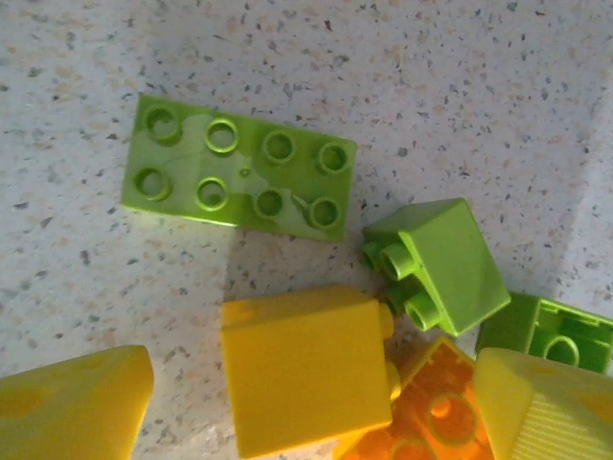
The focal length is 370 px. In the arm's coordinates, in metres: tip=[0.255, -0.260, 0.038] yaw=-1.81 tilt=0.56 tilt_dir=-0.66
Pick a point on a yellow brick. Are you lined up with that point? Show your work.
Yellow brick: pixel (306, 368)
Going straight down, the gripper lands at: (311, 366)
Offset right in the image ≈ -0.002 m
Offset up in the image ≈ 0.001 m
Image right, in the arm's axes = (cos(yaw), sin(yaw)) = (cos(-1.81), sin(-1.81)) = (-0.237, -0.972)
Image up, in the arm's axes = (-sin(yaw), cos(yaw)) = (0.972, -0.237)
Move = offset right · image right + offset up · image up = -0.002 · (-0.237, -0.972) + 0.001 · (0.972, -0.237) = (0.001, 0.002) m
Target = tip + move = (0.255, -0.260) + (0.001, 0.002) = (0.256, -0.258) m
Distance to move = √(0.001² + 0.002²) = 0.002 m
Lined up (within 0.02 m)? 0.002 < 0.02, so yes
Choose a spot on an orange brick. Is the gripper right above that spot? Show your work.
Orange brick: pixel (436, 413)
Going straight down, the gripper lands at: (311, 366)
Offset right in the image ≈ 0.035 m
Offset up in the image ≈ -0.016 m
Image right, in the arm's axes = (cos(yaw), sin(yaw)) = (cos(-1.81), sin(-1.81)) = (-0.237, -0.972)
Image up, in the arm's axes = (-sin(yaw), cos(yaw)) = (0.972, -0.237)
Move = offset right · image right + offset up · image up = 0.035 · (-0.237, -0.972) + (-0.016) · (0.972, -0.237) = (-0.024, -0.030) m
Target = tip + move = (0.255, -0.260) + (-0.024, -0.030) = (0.231, -0.290) m
Distance to move = √((-0.024)² + (-0.030)²) = 0.038 m
Lined up (within 0.02 m)? 0.038 ≥ 0.02, so no
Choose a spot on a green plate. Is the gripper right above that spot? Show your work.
Green plate: pixel (240, 174)
Going straight down, the gripper lands at: (311, 366)
Offset right in the image ≈ -0.017 m
Offset up in the image ≈ 0.049 m
Image right, in the arm's axes = (cos(yaw), sin(yaw)) = (cos(-1.81), sin(-1.81)) = (-0.237, -0.972)
Image up, in the arm's axes = (-sin(yaw), cos(yaw)) = (0.972, -0.237)
Move = offset right · image right + offset up · image up = -0.017 · (-0.237, -0.972) + 0.049 · (0.972, -0.237) = (0.052, 0.005) m
Target = tip + move = (0.255, -0.260) + (0.052, 0.005) = (0.307, -0.255) m
Distance to move = √(0.052² + 0.005²) = 0.052 m
Lined up (within 0.02 m)? 0.052 ≥ 0.02, so no
